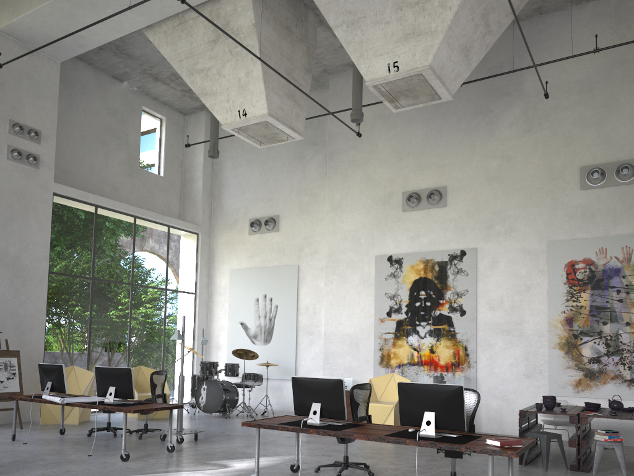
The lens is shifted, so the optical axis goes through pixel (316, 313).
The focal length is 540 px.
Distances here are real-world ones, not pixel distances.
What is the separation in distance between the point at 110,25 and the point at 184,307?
26.5 m

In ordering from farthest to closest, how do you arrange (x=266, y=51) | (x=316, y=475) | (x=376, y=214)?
(x=376, y=214) > (x=266, y=51) > (x=316, y=475)

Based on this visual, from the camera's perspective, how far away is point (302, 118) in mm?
10782

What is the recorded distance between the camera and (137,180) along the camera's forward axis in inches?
582

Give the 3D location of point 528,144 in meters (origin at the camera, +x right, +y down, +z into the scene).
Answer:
(4.32, -3.45, 11.12)

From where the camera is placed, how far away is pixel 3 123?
10.9 metres

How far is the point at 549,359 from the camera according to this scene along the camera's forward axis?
10.6m

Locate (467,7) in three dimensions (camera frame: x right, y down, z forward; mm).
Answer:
(2236, -4542, 8066)

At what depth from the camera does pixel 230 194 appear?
15833 millimetres

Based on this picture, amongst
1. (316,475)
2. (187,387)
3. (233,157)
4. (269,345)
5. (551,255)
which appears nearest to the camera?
(316,475)

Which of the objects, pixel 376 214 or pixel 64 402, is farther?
pixel 376 214

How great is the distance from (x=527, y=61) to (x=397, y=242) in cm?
455

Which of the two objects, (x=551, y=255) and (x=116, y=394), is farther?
(x=551, y=255)

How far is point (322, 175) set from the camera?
14202mm

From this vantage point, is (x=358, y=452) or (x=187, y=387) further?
(x=187, y=387)

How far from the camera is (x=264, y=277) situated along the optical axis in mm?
14914

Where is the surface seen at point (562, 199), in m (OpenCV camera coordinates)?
(4.83, -2.24, 10.71)

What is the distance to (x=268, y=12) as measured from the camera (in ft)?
32.3

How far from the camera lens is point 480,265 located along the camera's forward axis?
11.5 meters

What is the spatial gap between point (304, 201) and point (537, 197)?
5929mm

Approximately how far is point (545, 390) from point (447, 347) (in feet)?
6.92

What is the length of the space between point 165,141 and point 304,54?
249 inches

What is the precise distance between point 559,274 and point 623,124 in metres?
3.01
